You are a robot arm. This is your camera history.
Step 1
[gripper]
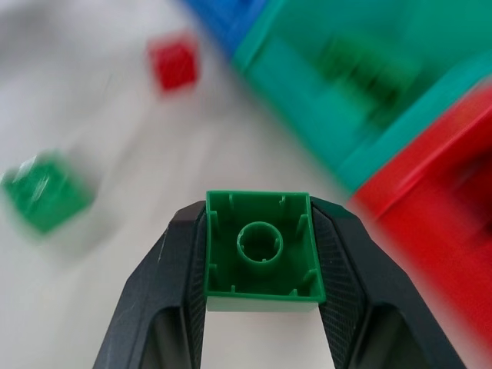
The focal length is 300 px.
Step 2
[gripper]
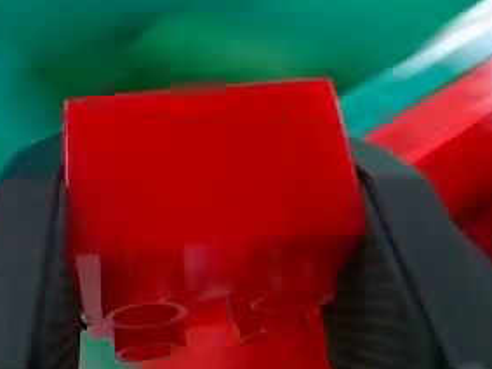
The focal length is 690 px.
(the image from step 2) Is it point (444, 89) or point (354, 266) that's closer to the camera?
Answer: Point (354, 266)
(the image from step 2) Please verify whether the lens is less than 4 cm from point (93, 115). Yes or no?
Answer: No
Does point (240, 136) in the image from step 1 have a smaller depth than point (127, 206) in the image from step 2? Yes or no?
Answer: No
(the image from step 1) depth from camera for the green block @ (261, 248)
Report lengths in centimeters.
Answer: 9.6 cm
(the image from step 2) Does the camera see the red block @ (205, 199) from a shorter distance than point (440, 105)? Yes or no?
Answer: Yes
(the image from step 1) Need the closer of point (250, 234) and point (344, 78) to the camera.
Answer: Point (250, 234)
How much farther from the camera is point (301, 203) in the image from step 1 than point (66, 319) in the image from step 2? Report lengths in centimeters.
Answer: 2.3 cm
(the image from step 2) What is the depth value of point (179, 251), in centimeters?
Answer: 7.2 cm
